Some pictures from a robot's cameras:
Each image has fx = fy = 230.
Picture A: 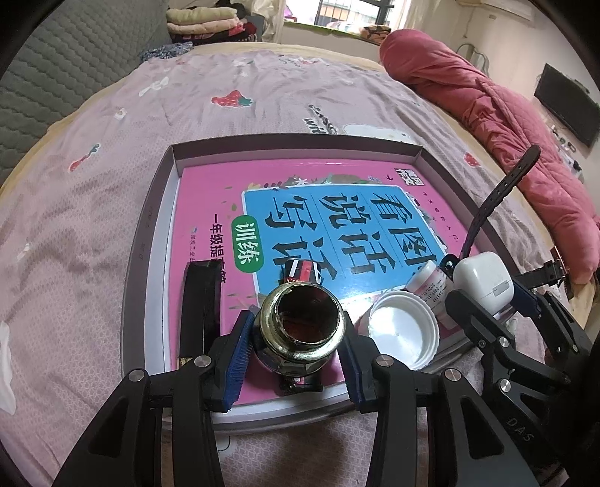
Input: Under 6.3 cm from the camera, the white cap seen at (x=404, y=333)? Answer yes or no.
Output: No.
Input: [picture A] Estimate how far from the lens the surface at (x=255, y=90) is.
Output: 35.0 cm.
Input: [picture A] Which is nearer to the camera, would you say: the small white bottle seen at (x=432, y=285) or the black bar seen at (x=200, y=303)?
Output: The black bar.
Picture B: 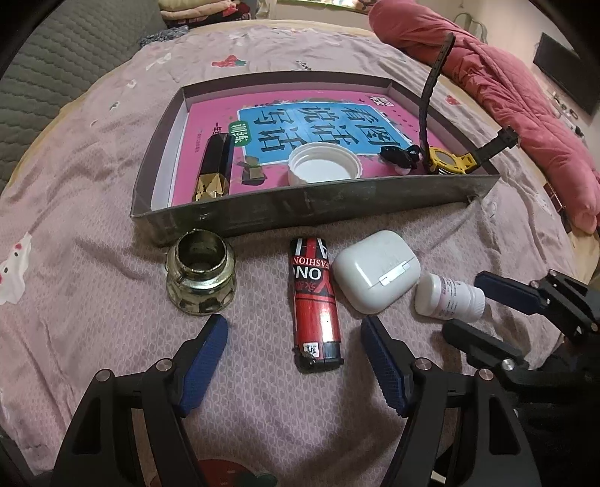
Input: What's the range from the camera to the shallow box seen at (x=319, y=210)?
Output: 13.6 cm.
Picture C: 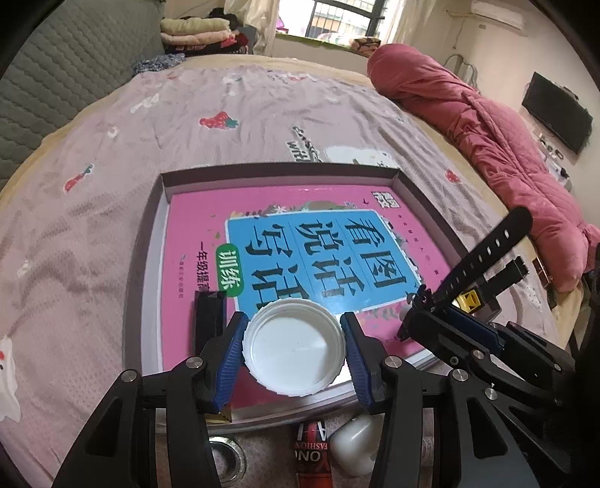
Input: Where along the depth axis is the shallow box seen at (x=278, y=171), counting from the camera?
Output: 24.3 cm.
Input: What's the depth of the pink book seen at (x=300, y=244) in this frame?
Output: 20.6 cm.
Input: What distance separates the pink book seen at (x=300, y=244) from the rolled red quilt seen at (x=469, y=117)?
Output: 87.3 cm.
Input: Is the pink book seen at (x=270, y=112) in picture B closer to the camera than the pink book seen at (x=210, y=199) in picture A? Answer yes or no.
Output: No.
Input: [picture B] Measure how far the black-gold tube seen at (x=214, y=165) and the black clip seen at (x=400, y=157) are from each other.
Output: 14.2 cm.
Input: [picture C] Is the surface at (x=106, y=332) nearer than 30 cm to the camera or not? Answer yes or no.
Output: Yes.
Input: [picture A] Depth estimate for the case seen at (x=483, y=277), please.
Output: 11.0 cm.
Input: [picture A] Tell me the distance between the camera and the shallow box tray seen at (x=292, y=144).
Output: 22.0 cm.
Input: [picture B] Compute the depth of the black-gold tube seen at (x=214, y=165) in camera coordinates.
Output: 13.3 cm.
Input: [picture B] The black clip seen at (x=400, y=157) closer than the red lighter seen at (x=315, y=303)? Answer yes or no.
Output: No.
